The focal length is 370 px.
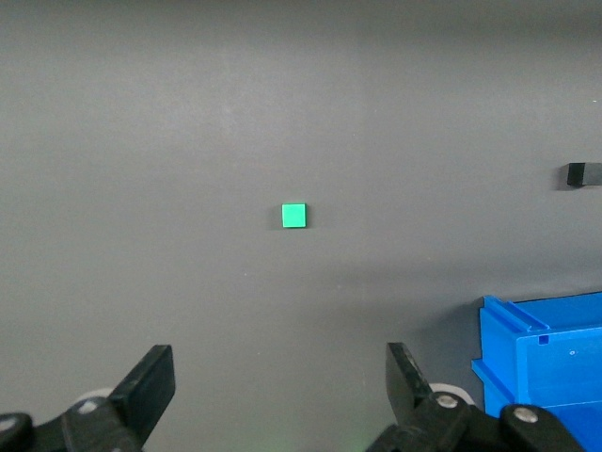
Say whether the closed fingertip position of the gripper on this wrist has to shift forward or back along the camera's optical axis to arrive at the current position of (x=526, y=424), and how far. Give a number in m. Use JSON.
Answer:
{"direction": "back", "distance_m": 0.072}

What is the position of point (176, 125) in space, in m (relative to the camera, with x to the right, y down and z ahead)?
(-0.201, -0.165, 0.573)

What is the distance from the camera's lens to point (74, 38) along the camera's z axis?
554 millimetres

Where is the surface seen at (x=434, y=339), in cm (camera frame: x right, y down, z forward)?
(22.3, 18.8, 62.3)

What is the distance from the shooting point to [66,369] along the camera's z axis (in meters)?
0.633

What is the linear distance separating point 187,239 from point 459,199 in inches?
17.67

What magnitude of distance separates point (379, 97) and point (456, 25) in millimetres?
156

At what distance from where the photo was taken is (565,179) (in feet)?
1.920

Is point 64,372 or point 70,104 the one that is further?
point 64,372

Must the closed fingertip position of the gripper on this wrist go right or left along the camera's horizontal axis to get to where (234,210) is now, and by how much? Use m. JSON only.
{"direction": "left", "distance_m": 0.102}

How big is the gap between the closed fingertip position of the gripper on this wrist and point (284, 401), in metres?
0.534

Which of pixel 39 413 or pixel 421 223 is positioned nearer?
pixel 421 223

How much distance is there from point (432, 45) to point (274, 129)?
0.275 m

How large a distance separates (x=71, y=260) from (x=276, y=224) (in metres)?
0.349

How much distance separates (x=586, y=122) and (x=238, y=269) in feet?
1.985

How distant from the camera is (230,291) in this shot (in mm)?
612

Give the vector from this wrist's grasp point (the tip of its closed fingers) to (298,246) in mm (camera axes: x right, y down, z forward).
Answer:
(2, -36, 437)

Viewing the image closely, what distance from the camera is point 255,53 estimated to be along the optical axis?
1.829 feet

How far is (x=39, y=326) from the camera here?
621 millimetres

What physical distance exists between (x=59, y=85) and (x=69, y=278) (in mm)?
311

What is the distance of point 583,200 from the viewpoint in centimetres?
59.0

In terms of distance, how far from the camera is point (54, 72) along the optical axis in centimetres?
56.1

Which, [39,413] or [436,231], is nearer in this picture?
[436,231]

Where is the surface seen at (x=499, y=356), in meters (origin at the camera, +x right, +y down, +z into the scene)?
(0.300, 0.193, 0.553)

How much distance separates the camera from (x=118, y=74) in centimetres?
56.2
